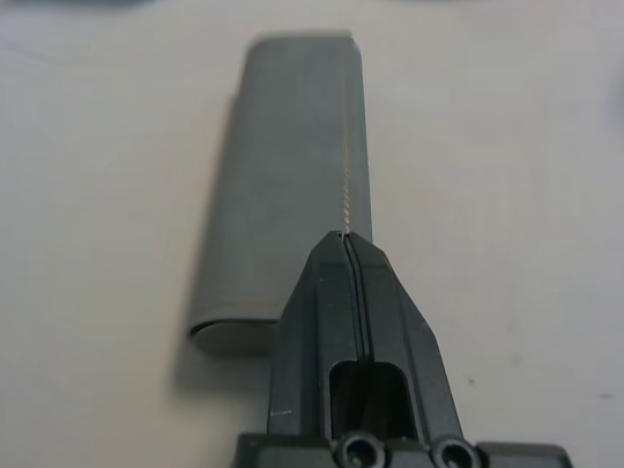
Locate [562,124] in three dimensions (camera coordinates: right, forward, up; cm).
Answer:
(12.9, 23.5, 5.7)

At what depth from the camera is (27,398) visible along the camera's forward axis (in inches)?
6.57

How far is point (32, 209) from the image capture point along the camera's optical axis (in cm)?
22.4

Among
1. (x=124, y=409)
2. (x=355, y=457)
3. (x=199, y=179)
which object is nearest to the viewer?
(x=355, y=457)

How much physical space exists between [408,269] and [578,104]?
14.4 centimetres

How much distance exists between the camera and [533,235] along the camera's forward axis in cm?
19.2

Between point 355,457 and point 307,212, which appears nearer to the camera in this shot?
point 355,457

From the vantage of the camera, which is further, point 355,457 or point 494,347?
point 494,347

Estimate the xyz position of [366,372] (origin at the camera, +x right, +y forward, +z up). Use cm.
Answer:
(1.0, 8.2, -2.5)

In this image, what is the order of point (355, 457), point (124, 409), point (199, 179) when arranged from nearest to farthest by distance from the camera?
point (355, 457) → point (124, 409) → point (199, 179)

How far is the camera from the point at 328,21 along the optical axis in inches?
12.50

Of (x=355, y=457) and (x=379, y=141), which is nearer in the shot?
(x=355, y=457)

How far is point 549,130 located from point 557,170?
3.0 centimetres

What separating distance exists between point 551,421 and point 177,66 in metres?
0.280

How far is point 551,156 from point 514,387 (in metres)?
0.121

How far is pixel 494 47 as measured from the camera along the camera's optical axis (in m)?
0.285

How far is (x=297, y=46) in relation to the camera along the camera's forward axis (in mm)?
230

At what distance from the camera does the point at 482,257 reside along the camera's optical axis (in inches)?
7.44

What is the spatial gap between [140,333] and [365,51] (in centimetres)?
22.0

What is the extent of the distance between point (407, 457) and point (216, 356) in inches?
4.70

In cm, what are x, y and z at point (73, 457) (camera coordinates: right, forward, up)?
(-8.1, 15.4, -7.6)

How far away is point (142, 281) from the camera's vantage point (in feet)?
0.639

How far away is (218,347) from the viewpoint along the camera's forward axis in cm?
16.2
